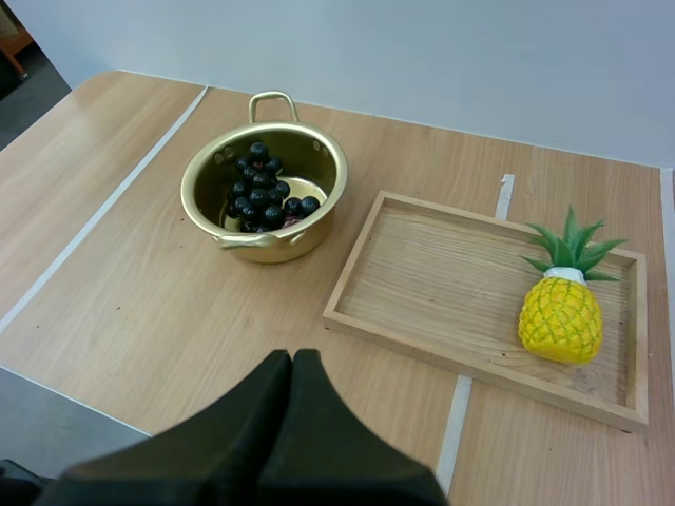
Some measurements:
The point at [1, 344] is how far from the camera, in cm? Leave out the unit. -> 39.6
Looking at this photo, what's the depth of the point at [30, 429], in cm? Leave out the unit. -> 106.0
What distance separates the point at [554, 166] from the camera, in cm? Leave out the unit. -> 47.3
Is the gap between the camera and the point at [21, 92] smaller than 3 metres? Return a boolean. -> True
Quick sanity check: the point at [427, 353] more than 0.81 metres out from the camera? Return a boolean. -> False
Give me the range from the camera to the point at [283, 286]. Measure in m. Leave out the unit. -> 0.410
